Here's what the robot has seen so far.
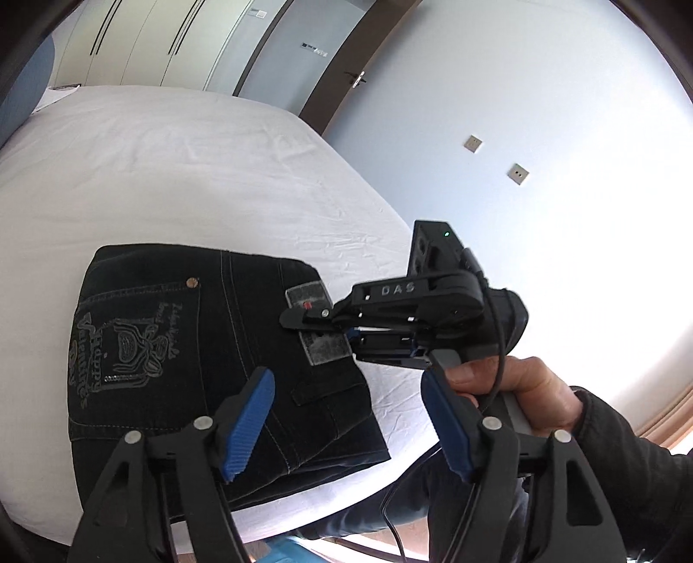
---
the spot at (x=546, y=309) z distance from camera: 0.977 meters
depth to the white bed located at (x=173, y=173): 0.377 meters
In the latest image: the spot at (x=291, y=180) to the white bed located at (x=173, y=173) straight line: 0.271 meters
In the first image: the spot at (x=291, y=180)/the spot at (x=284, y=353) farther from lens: the spot at (x=291, y=180)
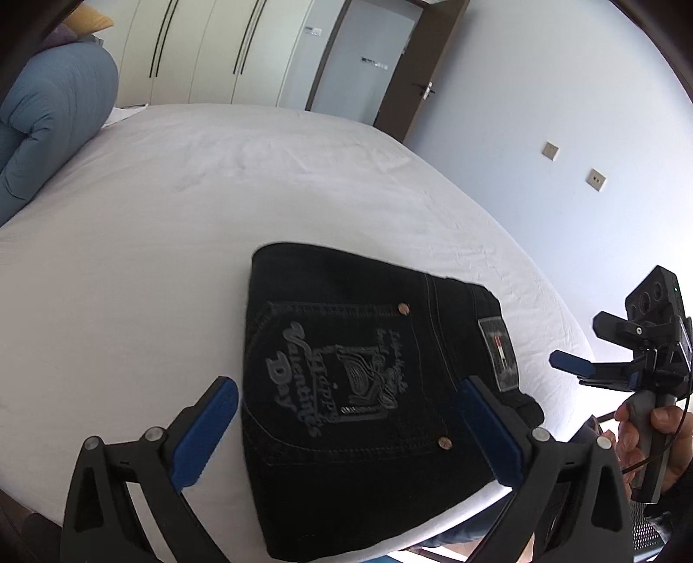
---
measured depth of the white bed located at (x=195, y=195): 0.358 meters
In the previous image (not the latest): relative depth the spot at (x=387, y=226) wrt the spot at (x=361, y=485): 0.391 meters
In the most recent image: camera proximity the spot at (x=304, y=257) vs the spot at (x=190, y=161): the spot at (x=304, y=257)
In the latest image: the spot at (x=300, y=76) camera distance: 1.922 meters
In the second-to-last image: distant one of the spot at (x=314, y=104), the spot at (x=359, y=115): the spot at (x=314, y=104)
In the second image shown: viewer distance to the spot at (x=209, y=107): 0.941 meters
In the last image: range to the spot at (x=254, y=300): 0.218 meters
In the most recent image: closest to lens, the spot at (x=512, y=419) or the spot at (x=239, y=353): the spot at (x=512, y=419)
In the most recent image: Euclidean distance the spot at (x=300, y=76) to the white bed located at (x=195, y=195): 2.587 meters
